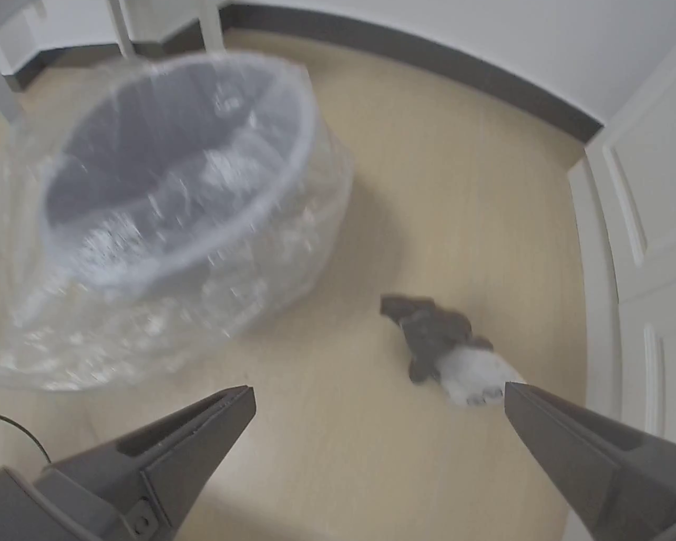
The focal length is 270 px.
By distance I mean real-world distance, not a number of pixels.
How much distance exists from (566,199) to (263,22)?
0.976 meters

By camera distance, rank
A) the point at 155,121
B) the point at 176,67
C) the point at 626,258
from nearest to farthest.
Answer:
the point at 176,67 < the point at 155,121 < the point at 626,258

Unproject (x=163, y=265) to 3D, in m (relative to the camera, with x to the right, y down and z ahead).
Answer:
(-0.094, -0.002, 0.135)

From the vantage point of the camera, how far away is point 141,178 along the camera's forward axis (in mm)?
257

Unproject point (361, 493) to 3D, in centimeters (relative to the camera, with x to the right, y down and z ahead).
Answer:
(2.2, 28.2, 28.9)

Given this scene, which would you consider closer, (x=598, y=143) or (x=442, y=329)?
(x=442, y=329)

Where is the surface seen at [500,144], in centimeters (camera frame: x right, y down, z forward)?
(38.4, -30.3, 53.9)

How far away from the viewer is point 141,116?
0.220 metres

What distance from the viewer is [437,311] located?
0.965 feet

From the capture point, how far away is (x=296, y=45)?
0.633 meters

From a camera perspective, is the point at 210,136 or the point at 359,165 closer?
the point at 210,136

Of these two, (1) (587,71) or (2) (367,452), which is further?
(1) (587,71)

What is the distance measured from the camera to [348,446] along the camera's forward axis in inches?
12.30

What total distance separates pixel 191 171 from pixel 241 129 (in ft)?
0.264

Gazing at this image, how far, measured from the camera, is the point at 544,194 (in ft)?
1.616

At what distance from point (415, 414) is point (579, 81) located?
0.886 m

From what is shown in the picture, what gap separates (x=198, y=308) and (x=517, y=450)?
44.6cm

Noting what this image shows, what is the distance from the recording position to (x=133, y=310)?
0.151m

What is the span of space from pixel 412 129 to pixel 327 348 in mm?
475

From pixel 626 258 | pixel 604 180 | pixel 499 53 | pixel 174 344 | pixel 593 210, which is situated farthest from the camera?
pixel 499 53

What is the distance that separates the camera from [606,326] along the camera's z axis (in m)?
0.328

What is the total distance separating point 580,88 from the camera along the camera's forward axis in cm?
46.2

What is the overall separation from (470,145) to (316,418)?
1.975ft
